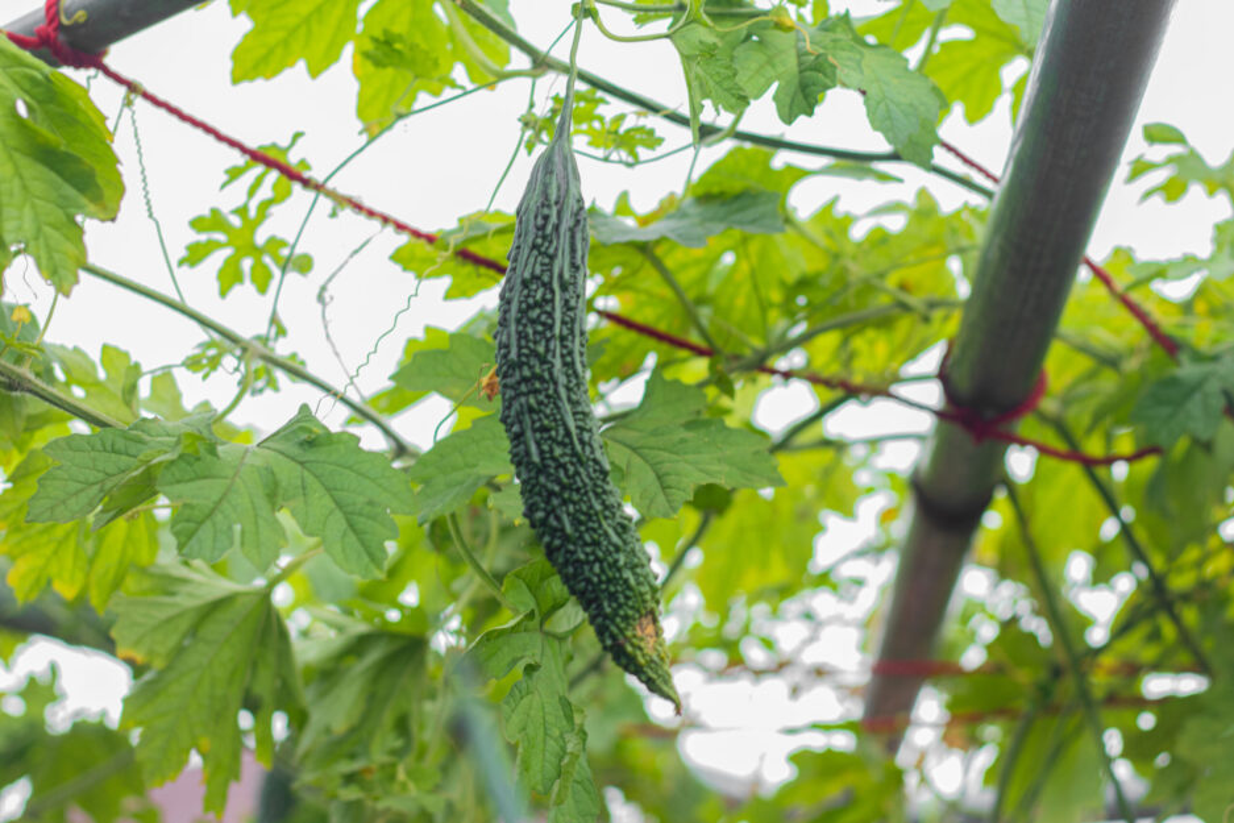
1. Can the hand, opened 2.6 cm, get around the knotted red string at (981,420)?
no
2. I'd like to know the width of the vine stem at (258,353).
0.6 cm
3. Length of the bitter gourd at (570,420) (longest side)?
22.9 cm
